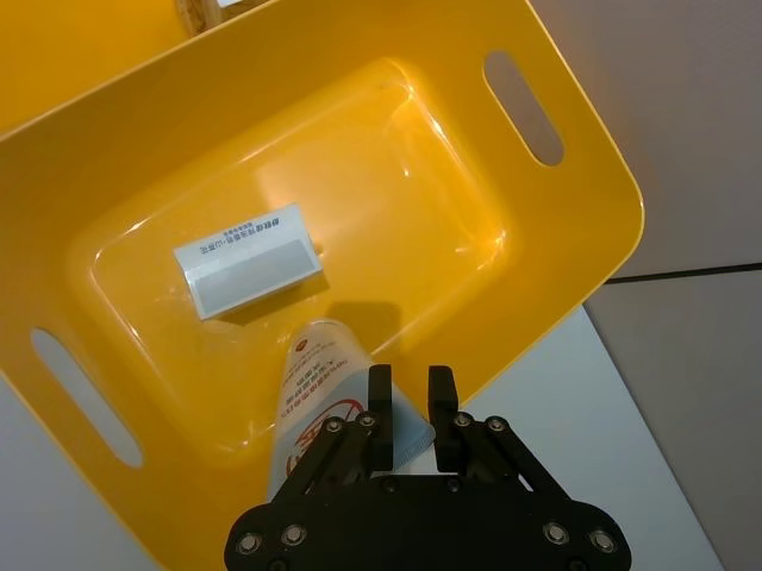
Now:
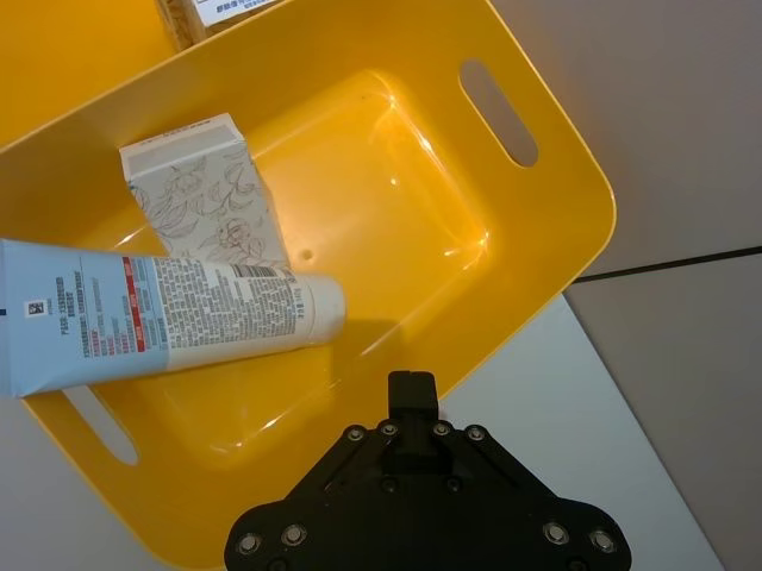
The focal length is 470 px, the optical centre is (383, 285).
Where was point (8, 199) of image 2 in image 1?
[10, 189]
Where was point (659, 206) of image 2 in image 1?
[689, 213]
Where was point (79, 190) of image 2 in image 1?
[84, 180]
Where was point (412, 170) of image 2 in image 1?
[428, 164]
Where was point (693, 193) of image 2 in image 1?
[728, 202]
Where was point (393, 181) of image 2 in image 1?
[407, 174]
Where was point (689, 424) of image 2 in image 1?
[703, 433]
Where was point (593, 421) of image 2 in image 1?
[603, 426]
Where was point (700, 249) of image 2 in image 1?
[731, 260]
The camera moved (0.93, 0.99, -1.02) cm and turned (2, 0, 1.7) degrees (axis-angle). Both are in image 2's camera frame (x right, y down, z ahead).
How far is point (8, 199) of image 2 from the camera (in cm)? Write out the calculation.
Same point in image 1: (10, 189)
Lens distortion: small
With the camera's turn undone = (10, 189) rotated by (-2, 0, -1.7) degrees = (10, 217)
Parallax in y = 217 - 199 = 18 px
Pixels from centre = 217 - 285 = -68 px
Depth = (focal length * move down - pixels from centre * move ahead) / parallax = (470 * 0.99 - (-68) * (-1.02)) / 18 = (465.3 - 69.36) / 18 = 395.94 / 18 = 22.0 cm
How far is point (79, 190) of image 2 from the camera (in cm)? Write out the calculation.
Same point in image 1: (84, 180)
Lens distortion: small
With the camera's turn undone = (84, 180) rotated by (-2, 0, -1.7) degrees = (83, 206)
Parallax in y = 206 - 190 = 16 px
Pixels from centre = 206 - 285 = -79 px
Depth = (focal length * move down - pixels from centre * move ahead) / parallax = (470 * 0.99 - (-79) * (-1.02)) / 16 = (465.3 - 80.58) / 16 = 384.72 / 16 = 24.0 cm
